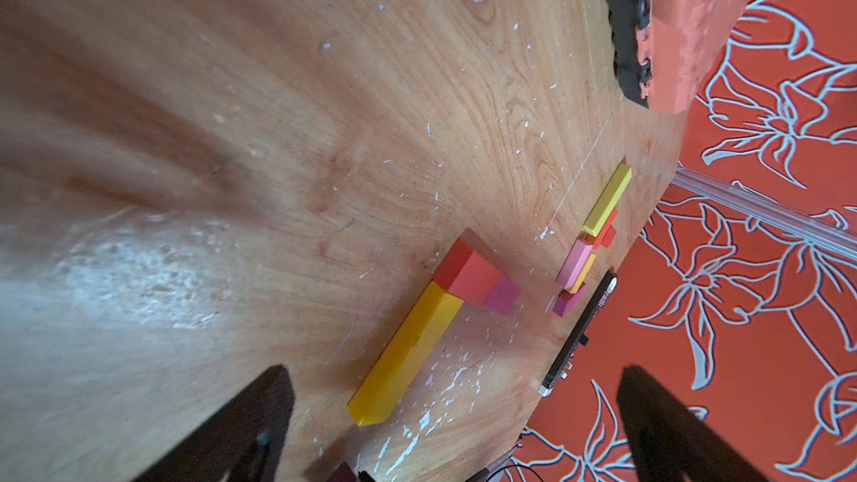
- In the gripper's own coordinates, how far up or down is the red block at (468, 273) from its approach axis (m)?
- Down: 0.054 meters.
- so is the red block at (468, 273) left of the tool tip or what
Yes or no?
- No.
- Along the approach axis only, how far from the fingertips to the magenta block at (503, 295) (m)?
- 0.149 meters.
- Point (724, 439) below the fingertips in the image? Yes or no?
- Yes.
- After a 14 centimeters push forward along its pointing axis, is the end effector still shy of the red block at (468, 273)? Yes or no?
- No.
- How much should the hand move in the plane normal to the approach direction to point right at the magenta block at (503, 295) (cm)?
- Right: 4.2 centimeters, down: 10.8 centimeters.
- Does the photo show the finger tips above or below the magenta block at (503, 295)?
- Below.
